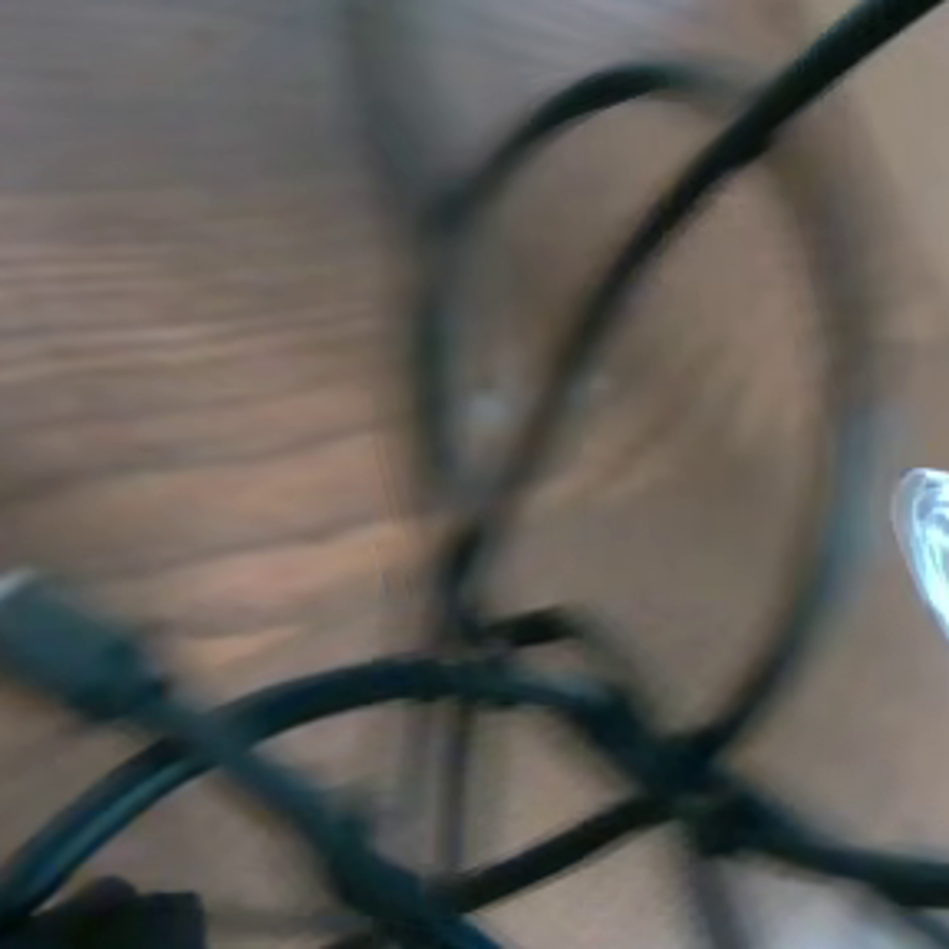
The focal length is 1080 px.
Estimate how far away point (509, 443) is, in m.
0.368
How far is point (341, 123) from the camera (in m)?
0.366
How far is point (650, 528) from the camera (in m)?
0.409
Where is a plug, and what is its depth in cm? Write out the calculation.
Pixel: (24, 627)
Opposite edges: (28, 686), (70, 600)
Size in pixels = √((70 − 28)² + (686 − 600)²) = 96 px
Actual size ≈ 2.1 cm
Depth = focal length × actual size / size in pixels = 1080 × 2.1 / 96 = 23.6 cm
